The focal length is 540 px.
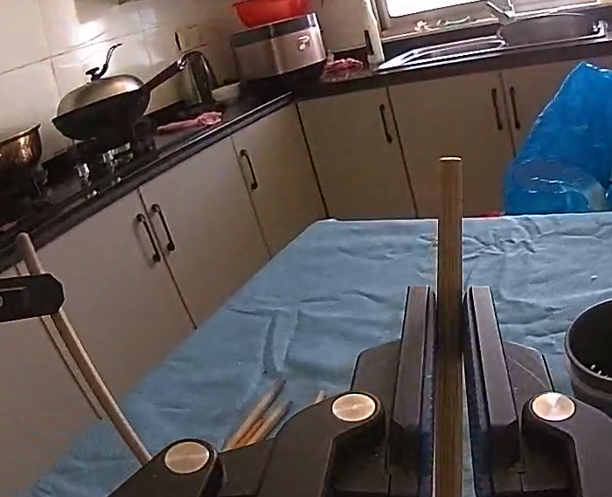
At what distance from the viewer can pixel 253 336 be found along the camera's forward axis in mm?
584

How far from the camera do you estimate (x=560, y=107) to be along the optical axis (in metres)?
0.771

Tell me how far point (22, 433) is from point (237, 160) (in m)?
0.990

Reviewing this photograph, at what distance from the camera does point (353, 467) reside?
7.5 centimetres

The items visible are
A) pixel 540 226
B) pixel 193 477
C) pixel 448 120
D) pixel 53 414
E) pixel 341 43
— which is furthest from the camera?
pixel 341 43

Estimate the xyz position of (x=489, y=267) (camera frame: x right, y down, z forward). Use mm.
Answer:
(199, 24, 564)

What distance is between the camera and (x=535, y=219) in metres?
0.619

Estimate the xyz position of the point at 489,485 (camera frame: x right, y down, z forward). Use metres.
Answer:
(0.024, 0.035, 0.069)

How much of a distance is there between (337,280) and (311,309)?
6.0 centimetres

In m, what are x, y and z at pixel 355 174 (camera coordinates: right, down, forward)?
(0.171, -0.258, 1.854)

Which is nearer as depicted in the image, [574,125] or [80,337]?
[574,125]

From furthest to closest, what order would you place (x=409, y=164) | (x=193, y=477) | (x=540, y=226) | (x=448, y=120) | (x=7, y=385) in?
(x=409, y=164) > (x=448, y=120) > (x=7, y=385) > (x=540, y=226) > (x=193, y=477)

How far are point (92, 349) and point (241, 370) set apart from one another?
782mm

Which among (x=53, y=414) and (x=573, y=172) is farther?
(x=53, y=414)

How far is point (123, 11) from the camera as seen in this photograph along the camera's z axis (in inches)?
71.52

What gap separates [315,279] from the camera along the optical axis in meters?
0.664

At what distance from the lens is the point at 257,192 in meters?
1.677

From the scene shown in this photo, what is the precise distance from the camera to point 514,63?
1.385m

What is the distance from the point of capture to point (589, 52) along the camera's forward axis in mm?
1258

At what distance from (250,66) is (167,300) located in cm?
91.2

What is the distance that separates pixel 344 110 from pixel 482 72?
0.495 metres

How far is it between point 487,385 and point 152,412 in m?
0.475

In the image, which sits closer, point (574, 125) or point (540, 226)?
point (540, 226)
